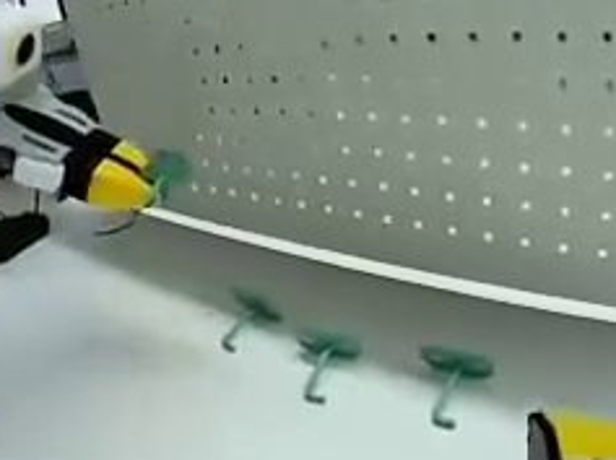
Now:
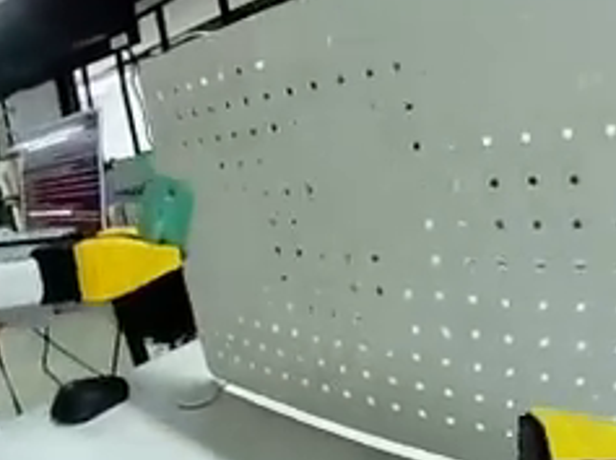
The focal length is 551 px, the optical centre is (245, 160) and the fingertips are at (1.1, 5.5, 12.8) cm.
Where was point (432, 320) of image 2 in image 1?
[362, 142]
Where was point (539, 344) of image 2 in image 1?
[475, 166]
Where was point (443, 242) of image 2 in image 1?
[370, 62]
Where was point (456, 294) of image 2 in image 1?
[386, 115]
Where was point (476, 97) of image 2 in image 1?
out of view
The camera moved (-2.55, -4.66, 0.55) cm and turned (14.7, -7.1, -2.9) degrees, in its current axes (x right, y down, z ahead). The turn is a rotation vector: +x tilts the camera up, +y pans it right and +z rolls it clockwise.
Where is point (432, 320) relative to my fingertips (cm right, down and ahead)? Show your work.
Same point in image 1: (362, 142)
Lens distortion: too large to triangulate
Depth ≈ 35.7 cm
Right of the camera ≈ 13.0 cm
Down from the camera ≈ 11.2 cm
From the fingertips = (right, down, depth) - fingertips = (13.0, 11.2, 35.7) - (1.1, 5.5, 12.8) = (11.9, 5.7, 22.9) cm
Is that point where the fingertips would close? no
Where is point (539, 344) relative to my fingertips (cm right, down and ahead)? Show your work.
Same point in image 1: (475, 166)
Lens distortion: too large to triangulate
Depth ≈ 29.6 cm
Right of the camera ≈ 18.4 cm
Down from the camera ≈ 11.5 cm
From the fingertips = (right, down, depth) - fingertips = (18.4, 11.5, 29.6) - (1.1, 5.5, 12.8) = (17.3, 6.0, 16.8) cm
Is that point where the fingertips would close? no
